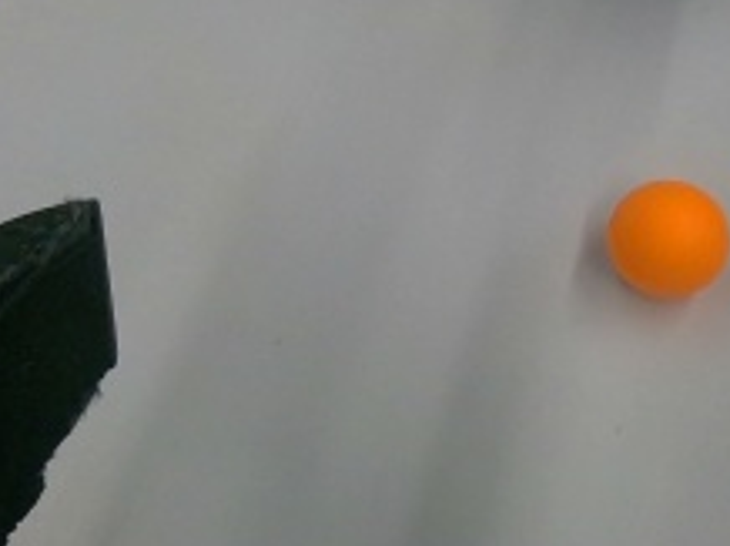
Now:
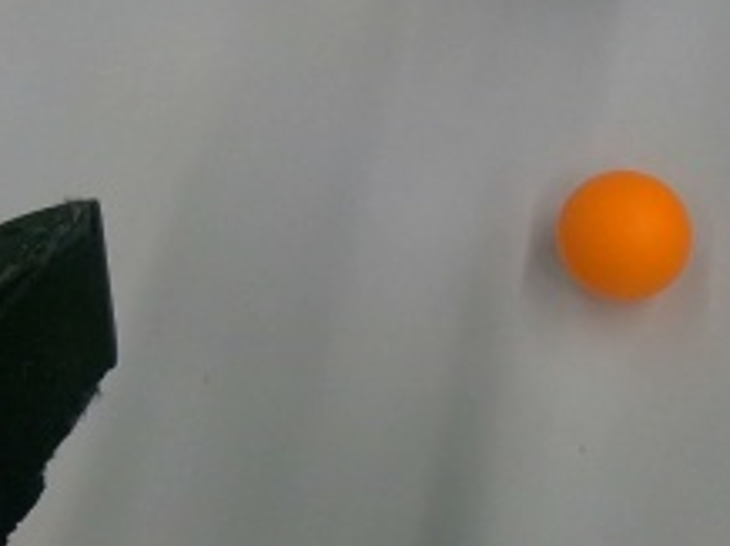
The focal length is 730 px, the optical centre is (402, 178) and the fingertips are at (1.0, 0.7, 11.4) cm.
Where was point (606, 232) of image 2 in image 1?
[652, 235]
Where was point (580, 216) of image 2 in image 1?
[629, 219]
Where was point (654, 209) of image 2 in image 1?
[697, 215]
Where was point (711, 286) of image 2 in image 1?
out of view
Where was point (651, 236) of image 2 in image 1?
[692, 239]
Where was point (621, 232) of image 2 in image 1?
[665, 235]
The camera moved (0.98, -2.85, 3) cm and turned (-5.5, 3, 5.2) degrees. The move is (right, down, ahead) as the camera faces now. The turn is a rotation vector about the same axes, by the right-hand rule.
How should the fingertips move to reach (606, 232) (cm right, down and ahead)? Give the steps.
Same point in image 1: (652, 235)
Lens distortion: small
Corrected for the turn = (652, 235) rotated by (5.5, -3, -5.2) degrees = (611, 144)
Shift in y = 144 - 232 = -88 px
Pixels from centre = 144 - 178 = -34 px
Depth = (focal length * move down - pixels from centre * move ahead) / shift = (730 * (-2.85) - (-34) * 3) / (-88) = (-2080.5 - (-102)) / (-88) = -1978.5 / (-88) = 22.5 cm
Right of the camera = (x - centre x) * depth / focal length = (606 - 402) * 22.5 / 730 = 6.3 cm
Down from the camera = (y - centre y) * depth / focal length = (232 - 178) * 22.5 / 730 = 1.7 cm
Offset = (right, down, depth) - fingertips = (6.3, 1.7, 22.5) - (1.0, 0.7, 11.4) = (5.3, 1.0, 11.1) cm
Between the fingers? no
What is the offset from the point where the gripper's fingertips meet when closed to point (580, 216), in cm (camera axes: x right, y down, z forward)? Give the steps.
Same point in image 1: (629, 219)
Lens distortion: small
Corrected for the turn = (629, 219) rotated by (5.5, -3, -5.2) degrees = (587, 130)
Shift in y = 130 - 216 = -86 px
Pixels from centre = 130 - 178 = -48 px
Depth = (focal length * move down - pixels from centre * move ahead) / shift = (730 * (-2.85) - (-48) * 3) / (-86) = (-2080.5 - (-144)) / (-86) = -1936.5 / (-86) = 22.5 cm
Right of the camera = (x - centre x) * depth / focal length = (580 - 402) * 22.5 / 730 = 5.5 cm
Down from the camera = (y - centre y) * depth / focal length = (216 - 178) * 22.5 / 730 = 1.2 cm
Offset = (right, down, depth) - fingertips = (5.5, 1.2, 22.5) - (1.0, 0.7, 11.4) = (4.5, 0.5, 11.1) cm
Between the fingers? no
